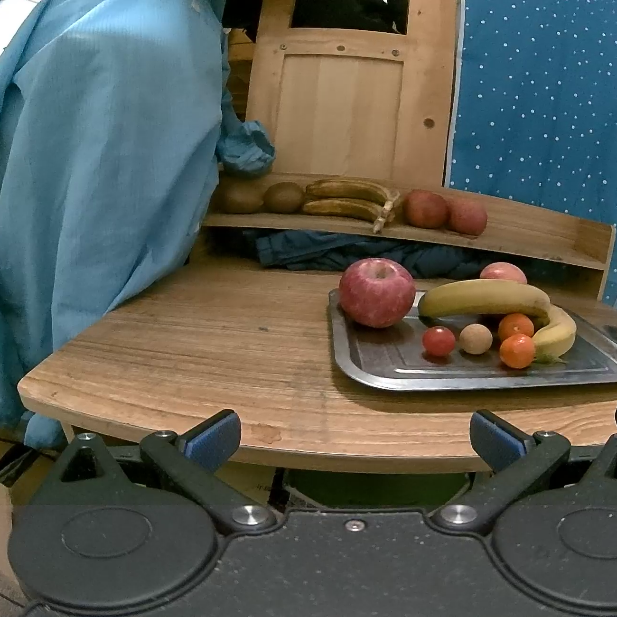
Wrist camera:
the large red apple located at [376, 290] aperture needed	6 centimetres.
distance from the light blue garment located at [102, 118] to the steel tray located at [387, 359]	35 centimetres.
